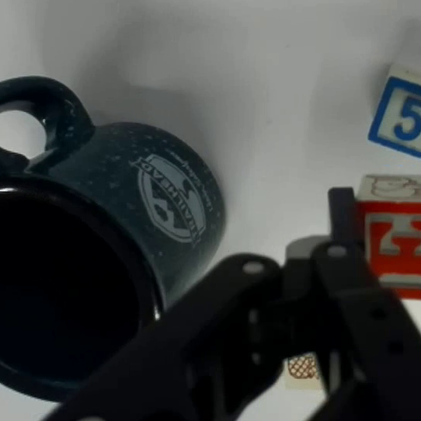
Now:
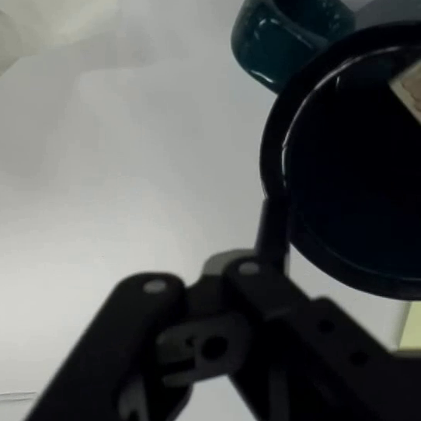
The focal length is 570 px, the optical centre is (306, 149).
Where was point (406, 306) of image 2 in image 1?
hidden
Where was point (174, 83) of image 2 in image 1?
out of view
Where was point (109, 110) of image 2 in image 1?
out of view
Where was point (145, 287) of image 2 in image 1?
on the gripper
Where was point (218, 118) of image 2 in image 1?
out of view
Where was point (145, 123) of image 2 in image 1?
out of view
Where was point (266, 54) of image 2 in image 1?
out of view
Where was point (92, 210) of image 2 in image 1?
out of view
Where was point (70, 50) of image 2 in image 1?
out of view
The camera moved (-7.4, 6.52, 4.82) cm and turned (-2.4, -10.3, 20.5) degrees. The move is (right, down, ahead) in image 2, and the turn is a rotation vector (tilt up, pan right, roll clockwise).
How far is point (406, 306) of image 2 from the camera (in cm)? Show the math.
Match in image 1: hidden, so can't triangulate
Depth by eye ≈ 33.3 cm
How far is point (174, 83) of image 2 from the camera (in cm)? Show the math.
Match in image 1: out of view, so can't triangulate
Depth by eye ≈ 30.0 cm
